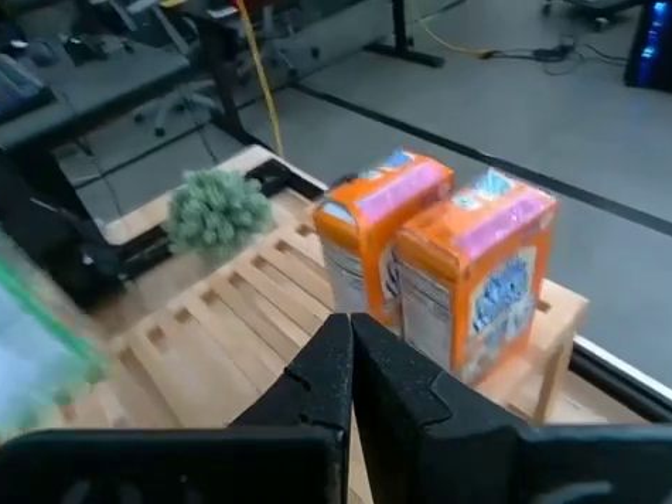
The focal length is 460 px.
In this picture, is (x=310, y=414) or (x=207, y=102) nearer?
(x=310, y=414)

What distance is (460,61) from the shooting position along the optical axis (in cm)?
326.8

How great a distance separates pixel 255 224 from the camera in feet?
1.98

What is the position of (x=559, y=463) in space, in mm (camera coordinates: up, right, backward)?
(-16, 17, -36)

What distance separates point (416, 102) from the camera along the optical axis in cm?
290.0

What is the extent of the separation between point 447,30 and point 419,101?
1161mm

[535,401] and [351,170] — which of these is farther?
[351,170]

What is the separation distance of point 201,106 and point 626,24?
2959mm

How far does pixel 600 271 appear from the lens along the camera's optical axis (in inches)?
66.11

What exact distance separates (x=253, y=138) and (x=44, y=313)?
110.27 inches

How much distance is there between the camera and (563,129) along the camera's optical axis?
2.40 m

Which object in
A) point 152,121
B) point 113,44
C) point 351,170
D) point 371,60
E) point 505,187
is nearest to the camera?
point 505,187

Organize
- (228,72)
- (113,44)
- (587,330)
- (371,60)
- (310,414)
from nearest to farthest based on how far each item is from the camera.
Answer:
(310,414)
(113,44)
(587,330)
(228,72)
(371,60)

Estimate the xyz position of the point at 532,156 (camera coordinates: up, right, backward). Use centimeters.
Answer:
(46.4, 94.9, -227.7)

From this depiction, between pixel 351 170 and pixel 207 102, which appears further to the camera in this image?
pixel 207 102

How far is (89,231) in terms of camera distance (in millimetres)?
740

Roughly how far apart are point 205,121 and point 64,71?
213.9cm

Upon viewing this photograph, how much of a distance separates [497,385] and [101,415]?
0.902ft

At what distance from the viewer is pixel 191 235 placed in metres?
0.58

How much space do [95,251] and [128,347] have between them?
383 mm

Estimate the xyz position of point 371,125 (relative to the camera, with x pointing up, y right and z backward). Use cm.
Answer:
(76.0, 20.6, -277.0)

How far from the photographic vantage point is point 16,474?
3.4 centimetres

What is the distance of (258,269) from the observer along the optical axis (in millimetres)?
411
